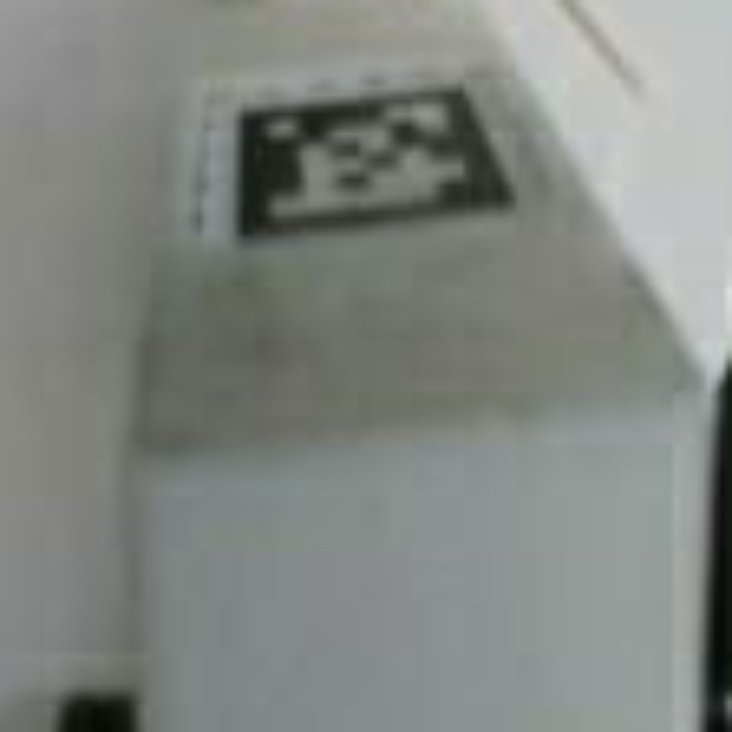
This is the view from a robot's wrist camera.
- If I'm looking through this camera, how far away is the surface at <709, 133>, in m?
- 0.125m.
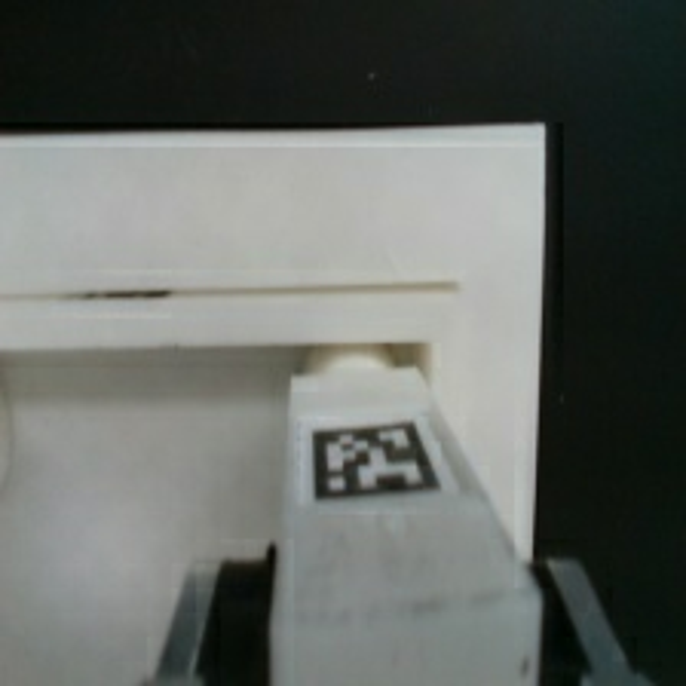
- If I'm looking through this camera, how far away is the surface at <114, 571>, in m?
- 0.148m.
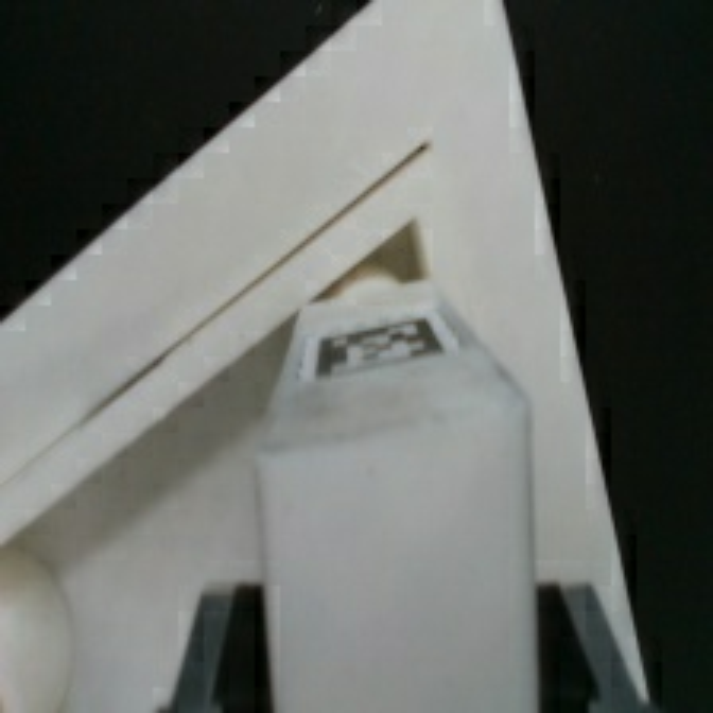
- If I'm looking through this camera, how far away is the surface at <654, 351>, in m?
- 0.147m.
